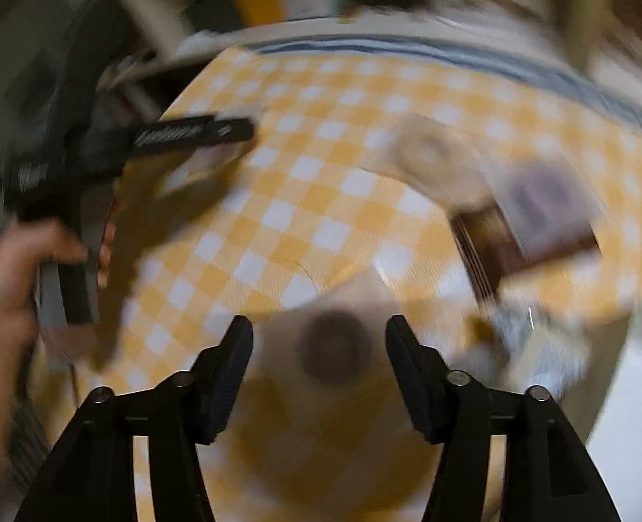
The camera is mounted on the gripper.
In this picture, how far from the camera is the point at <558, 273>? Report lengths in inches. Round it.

5

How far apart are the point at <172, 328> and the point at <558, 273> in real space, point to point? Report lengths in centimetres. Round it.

24

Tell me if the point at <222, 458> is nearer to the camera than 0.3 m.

Yes

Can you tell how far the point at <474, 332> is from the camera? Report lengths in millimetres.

131

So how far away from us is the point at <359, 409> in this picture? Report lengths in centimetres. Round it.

13

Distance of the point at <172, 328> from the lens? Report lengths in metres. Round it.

0.18

